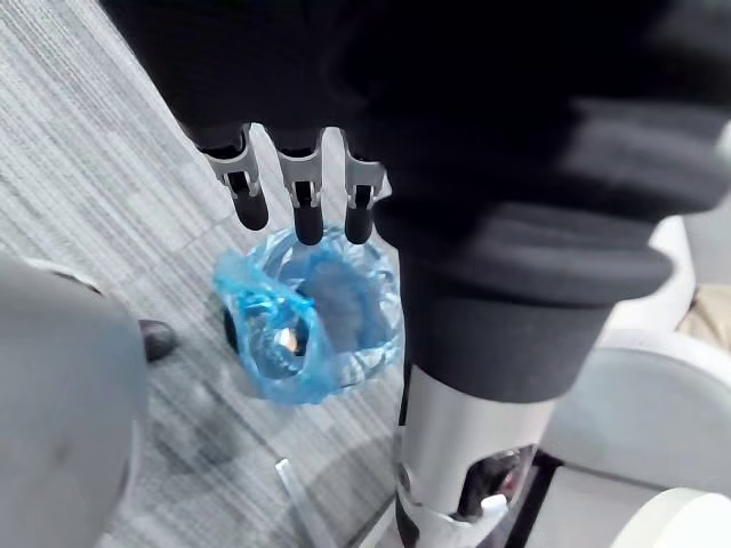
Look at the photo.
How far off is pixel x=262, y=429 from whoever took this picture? 62.2 cm
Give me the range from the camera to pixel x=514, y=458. 6.1 cm
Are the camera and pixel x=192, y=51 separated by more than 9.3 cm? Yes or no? no
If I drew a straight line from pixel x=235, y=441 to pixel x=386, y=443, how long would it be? 32.5 cm
